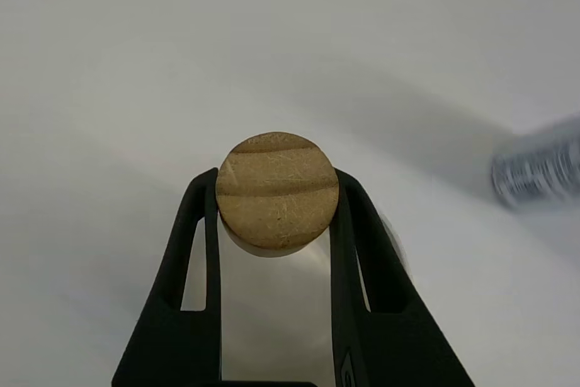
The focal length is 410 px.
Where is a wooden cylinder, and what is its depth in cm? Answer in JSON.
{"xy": [277, 190], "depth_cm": 12.2}
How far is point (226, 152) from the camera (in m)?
0.27
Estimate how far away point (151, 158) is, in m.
0.27
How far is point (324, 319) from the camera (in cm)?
24.4
